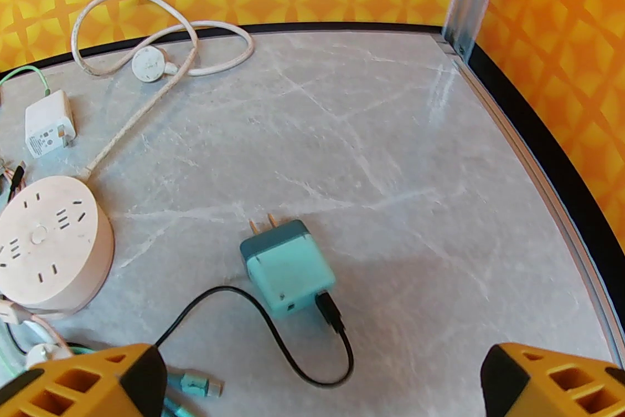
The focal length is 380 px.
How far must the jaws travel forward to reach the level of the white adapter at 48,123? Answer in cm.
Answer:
19.3cm
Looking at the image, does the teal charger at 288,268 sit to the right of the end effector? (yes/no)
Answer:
no
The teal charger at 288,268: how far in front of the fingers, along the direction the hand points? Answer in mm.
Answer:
94mm
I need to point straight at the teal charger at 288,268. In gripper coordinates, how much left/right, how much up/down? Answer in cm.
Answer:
left: 1.6cm, down: 4.9cm
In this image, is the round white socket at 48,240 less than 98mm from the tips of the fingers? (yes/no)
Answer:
no
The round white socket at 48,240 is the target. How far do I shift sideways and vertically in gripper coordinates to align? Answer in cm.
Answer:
left: 17.1cm, down: 3.7cm
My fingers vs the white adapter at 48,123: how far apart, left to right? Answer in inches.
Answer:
left: 9.3in
